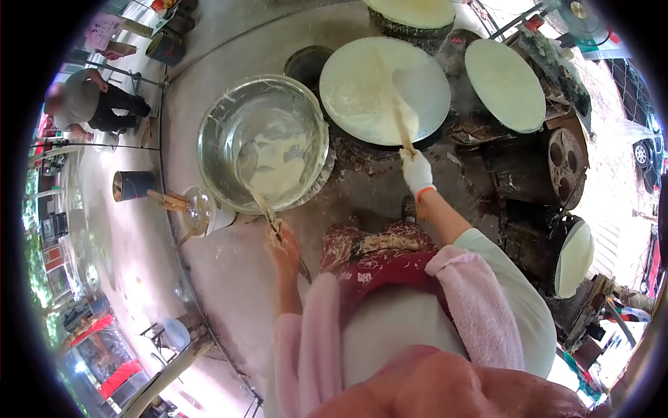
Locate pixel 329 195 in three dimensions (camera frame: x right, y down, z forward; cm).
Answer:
(-13.2, -17.4, 135.3)

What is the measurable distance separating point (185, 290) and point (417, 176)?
225.6cm

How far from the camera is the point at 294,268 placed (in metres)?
0.419

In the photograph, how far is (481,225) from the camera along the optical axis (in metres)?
1.379

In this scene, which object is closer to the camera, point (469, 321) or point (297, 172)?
point (469, 321)

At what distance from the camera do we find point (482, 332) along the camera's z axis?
6.04 inches

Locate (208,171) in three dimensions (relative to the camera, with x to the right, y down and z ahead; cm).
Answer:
(-53.8, -19.3, 66.7)

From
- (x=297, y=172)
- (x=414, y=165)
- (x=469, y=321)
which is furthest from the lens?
(x=297, y=172)

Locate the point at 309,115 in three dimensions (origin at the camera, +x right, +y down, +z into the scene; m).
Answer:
(-0.161, -0.428, 0.770)

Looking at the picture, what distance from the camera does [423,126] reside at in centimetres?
54.1

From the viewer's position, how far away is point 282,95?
0.725m

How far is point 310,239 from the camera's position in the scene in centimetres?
141.7

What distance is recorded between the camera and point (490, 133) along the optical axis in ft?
2.312

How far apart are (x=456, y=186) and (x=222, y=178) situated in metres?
1.388

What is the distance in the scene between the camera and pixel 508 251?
102.7cm

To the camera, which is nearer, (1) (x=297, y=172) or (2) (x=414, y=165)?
(2) (x=414, y=165)

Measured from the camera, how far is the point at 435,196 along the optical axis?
1.463ft

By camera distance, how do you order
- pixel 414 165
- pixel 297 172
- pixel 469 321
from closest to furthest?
1. pixel 469 321
2. pixel 414 165
3. pixel 297 172

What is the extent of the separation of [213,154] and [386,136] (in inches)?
26.59

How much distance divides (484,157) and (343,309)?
1211 mm

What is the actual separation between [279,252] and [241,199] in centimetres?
45.7

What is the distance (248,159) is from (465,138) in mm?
967
